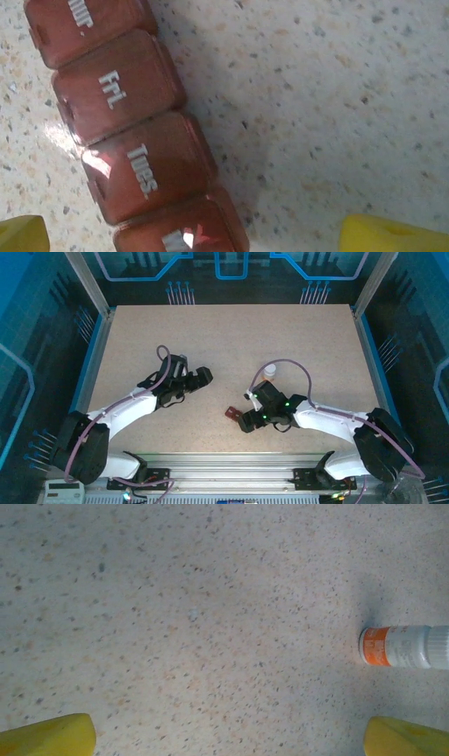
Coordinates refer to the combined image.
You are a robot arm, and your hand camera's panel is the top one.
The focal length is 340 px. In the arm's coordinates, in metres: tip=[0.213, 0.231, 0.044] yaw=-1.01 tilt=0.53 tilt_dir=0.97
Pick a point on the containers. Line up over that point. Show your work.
Containers: pixel (137, 154)
Where the gripper would land: (201, 218)
Gap right in the image ≈ -0.021 m
Gap up in the image ≈ 0.019 m
Image right, in the arm's axes = (cos(yaw), sin(yaw)) = (cos(-1.01), sin(-1.01)) = (0.532, -0.847)
Image up, in the arm's axes = (-sin(yaw), cos(yaw)) = (0.847, 0.532)
Move = gap right * image right + gap up * image up = -0.021 * (0.532, -0.847) + 0.019 * (0.847, 0.532) = (0.005, 0.028) m
Target = tip + move = (0.213, 0.231) + (0.005, 0.028) = (0.218, 0.259) m
Length of the move = sqrt(0.005^2 + 0.028^2) = 0.028 m
Already lined up (within 0.02 m)? 0.028 >= 0.02, so no
